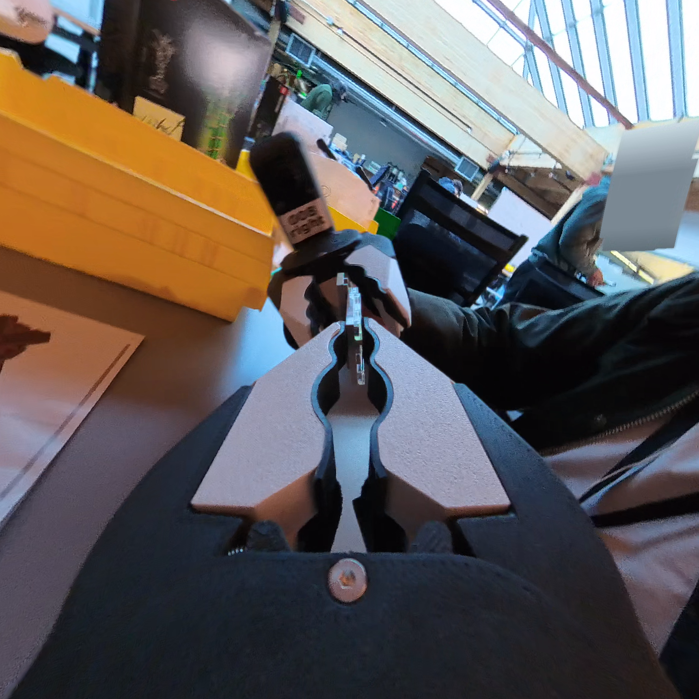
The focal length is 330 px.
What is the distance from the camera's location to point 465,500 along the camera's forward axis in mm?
64

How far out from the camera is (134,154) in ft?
1.311

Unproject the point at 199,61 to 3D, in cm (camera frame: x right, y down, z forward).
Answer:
(-19.3, -37.3, 43.3)

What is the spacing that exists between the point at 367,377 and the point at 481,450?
0.295 meters

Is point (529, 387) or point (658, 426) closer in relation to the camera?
point (658, 426)

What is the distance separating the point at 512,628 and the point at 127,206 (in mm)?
321

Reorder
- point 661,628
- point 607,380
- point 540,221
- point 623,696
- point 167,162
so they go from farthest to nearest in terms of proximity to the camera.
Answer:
point 540,221, point 167,162, point 607,380, point 661,628, point 623,696

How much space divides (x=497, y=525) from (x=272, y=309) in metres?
0.373

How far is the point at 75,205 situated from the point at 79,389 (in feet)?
0.486

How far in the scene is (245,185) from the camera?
0.437 meters

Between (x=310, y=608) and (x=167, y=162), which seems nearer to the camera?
(x=310, y=608)

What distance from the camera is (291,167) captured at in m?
0.248

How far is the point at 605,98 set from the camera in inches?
191.26

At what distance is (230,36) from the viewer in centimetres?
44.3

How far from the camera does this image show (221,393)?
25.5 centimetres

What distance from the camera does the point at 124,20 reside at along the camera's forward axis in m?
0.369

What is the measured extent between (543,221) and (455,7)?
4027 mm

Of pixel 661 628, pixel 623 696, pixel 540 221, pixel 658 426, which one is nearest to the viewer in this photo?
pixel 623 696

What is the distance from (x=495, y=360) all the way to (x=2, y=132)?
1.667 ft

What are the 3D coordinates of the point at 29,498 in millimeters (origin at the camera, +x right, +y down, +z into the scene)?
(-141, 66, 149)

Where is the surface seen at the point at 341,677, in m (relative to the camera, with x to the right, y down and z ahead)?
(-0.001, 0.041, 0.041)

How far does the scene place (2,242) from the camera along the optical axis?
263mm

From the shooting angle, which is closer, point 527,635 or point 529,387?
point 527,635
